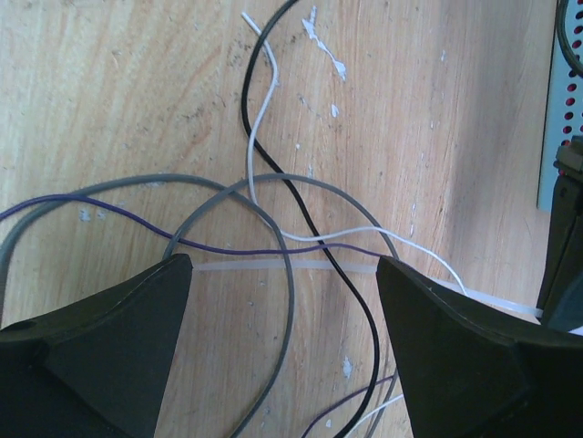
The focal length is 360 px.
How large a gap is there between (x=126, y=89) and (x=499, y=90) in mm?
328

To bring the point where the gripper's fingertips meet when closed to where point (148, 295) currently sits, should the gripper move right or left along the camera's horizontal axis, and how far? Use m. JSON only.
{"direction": "left", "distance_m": 0.037}

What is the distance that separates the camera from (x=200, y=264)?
16.1 centimetres

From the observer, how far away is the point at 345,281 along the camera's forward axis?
20.2 cm

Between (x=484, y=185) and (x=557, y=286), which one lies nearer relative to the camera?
(x=557, y=286)

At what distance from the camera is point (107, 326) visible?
8.2cm

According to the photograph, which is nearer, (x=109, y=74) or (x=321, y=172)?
(x=109, y=74)

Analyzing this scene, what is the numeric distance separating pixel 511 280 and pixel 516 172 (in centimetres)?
11.8

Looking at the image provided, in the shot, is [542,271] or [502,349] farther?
[542,271]

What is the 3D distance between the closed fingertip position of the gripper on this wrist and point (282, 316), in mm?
55

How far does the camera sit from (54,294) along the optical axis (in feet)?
0.416

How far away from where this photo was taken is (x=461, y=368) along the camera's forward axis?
0.264ft

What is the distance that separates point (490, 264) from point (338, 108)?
24.6cm

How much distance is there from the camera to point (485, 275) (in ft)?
1.129

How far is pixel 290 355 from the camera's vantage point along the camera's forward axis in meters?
0.199

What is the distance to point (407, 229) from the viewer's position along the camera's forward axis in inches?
10.13

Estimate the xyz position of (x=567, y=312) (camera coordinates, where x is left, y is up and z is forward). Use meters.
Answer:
(-0.143, -0.048, 0.185)

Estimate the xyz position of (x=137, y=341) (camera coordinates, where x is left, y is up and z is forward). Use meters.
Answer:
(0.043, -0.033, 0.098)

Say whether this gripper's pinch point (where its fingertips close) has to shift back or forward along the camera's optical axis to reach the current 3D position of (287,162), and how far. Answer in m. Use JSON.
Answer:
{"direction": "forward", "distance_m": 0.037}

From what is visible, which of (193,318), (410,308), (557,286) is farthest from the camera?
(557,286)

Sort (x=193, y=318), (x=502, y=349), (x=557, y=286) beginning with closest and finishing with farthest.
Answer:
(x=502, y=349) → (x=193, y=318) → (x=557, y=286)

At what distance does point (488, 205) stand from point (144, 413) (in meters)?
0.333

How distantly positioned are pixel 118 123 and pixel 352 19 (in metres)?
0.145

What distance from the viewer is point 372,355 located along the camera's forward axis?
245 mm

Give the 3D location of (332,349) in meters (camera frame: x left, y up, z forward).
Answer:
(-0.024, -0.079, 0.220)

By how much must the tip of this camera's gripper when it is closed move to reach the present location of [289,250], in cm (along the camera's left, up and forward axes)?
(-0.3, 0.2, 4.2)

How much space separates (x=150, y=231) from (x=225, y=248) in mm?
35
